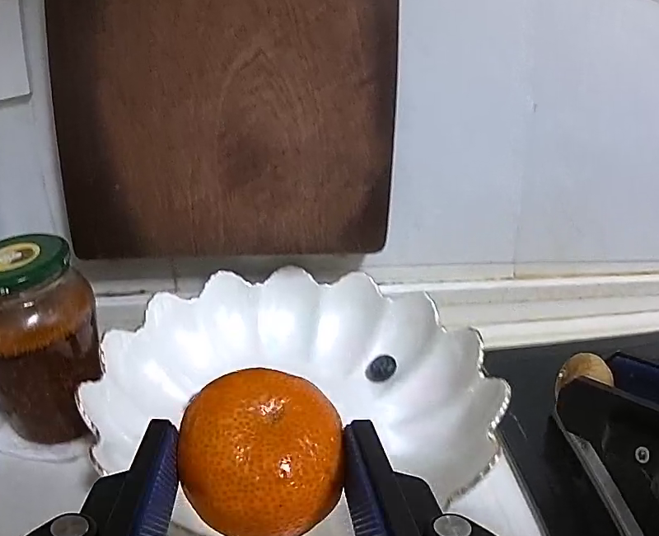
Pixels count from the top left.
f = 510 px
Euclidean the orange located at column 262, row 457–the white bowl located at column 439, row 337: 31 cm
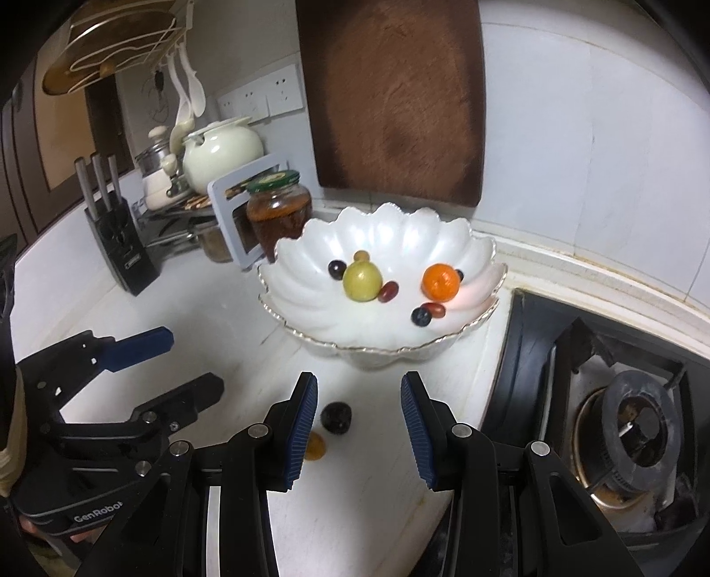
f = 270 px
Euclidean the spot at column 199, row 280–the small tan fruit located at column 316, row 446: 40 cm
